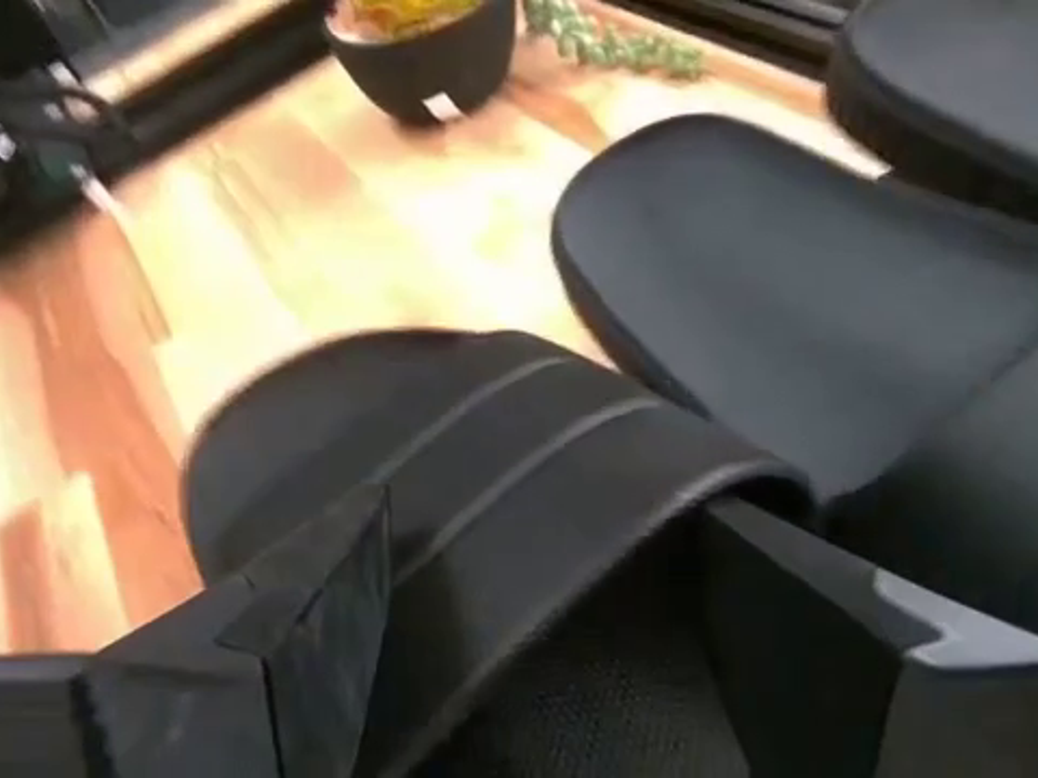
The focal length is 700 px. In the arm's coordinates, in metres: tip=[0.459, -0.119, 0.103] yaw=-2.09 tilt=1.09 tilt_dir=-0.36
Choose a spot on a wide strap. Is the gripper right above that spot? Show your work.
Wide strap: pixel (485, 467)
Going straight down, the gripper lands at: (545, 508)
Error right in the picture ≈ -0.008 m
Error up in the picture ≈ 0.008 m
Picture right, in the arm's axes = (cos(yaw), sin(yaw)) = (cos(-2.09), sin(-2.09)) = (-0.496, -0.868)
Picture up, in the arm's axes = (-sin(yaw), cos(yaw)) = (0.868, -0.496)
Move = error right · picture right + error up · picture up = -0.008 · (-0.496, -0.868) + 0.008 · (0.868, -0.496) = (0.011, 0.003) m
Goal = tip + move = (0.459, -0.119) + (0.011, 0.003) = (0.470, -0.116) m
Distance to move = √(0.011² + 0.003²) = 0.011 m
Lined up (within 0.02 m)? 0.011 < 0.02, so yes
